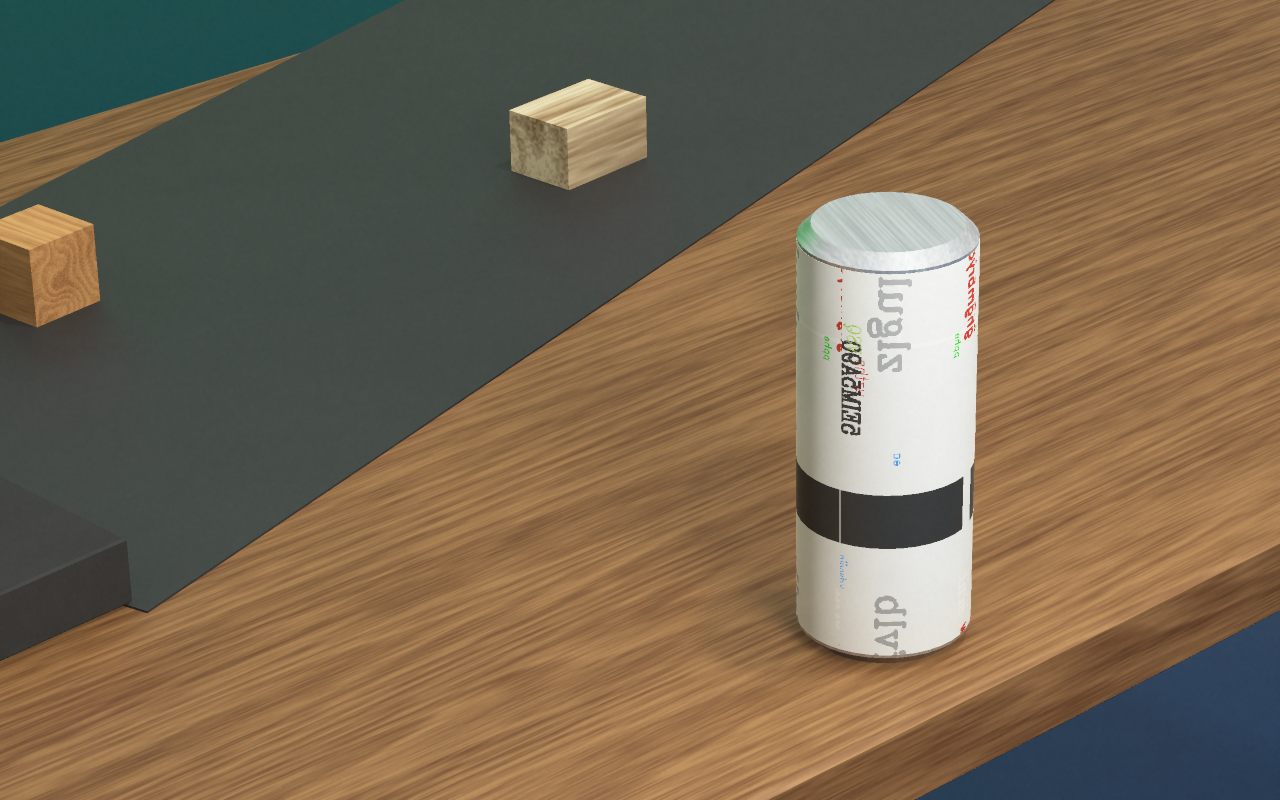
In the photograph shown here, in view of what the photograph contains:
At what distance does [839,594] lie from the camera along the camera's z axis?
3.462 ft

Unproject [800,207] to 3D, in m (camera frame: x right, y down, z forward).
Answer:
(0.063, -0.075, 1.385)

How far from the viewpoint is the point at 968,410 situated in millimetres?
1040

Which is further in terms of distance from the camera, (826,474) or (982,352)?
(982,352)

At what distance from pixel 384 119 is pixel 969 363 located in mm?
499

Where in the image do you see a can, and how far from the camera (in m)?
(885, 424), 1.026 m

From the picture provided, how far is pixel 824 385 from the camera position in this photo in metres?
1.030

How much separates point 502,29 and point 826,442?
1.892 ft

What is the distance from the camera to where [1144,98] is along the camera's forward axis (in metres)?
1.485

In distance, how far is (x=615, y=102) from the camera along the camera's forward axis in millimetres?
1417

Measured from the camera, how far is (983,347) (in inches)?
49.84

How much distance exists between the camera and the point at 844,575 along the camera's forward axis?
41.39 inches

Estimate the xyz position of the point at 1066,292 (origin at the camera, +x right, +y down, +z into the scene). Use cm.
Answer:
(15.7, -4.0, 130.8)

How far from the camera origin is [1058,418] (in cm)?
121.3

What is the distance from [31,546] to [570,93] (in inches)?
16.04

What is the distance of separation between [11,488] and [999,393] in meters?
0.342

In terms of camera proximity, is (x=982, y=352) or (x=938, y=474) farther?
(x=982, y=352)

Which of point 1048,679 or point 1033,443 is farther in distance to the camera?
point 1033,443
